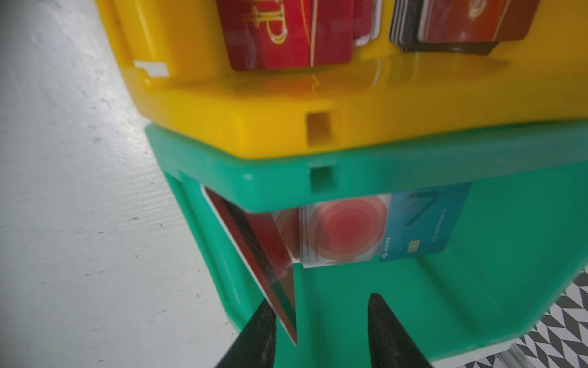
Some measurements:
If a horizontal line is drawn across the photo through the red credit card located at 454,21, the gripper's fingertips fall below it.
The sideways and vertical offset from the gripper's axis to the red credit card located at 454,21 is 6.3 centimeters right and 10.9 centimeters up.
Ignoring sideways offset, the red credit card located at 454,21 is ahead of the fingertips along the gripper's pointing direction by 4.7 centimeters.
